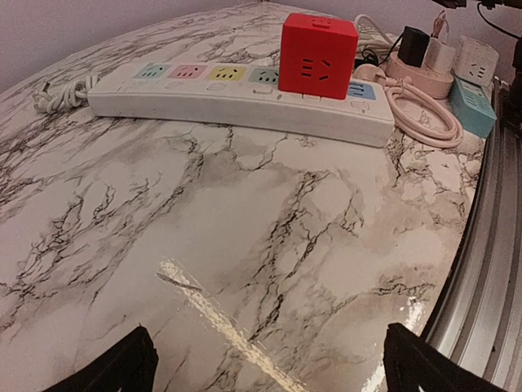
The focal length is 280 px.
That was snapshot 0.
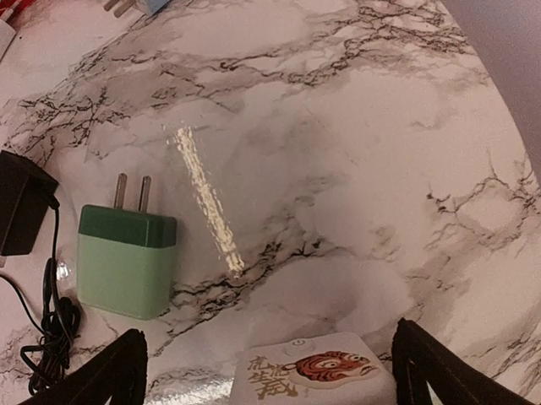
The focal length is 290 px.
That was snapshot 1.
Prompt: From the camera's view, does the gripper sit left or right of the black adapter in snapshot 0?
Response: left

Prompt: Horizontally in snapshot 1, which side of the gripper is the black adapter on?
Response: left

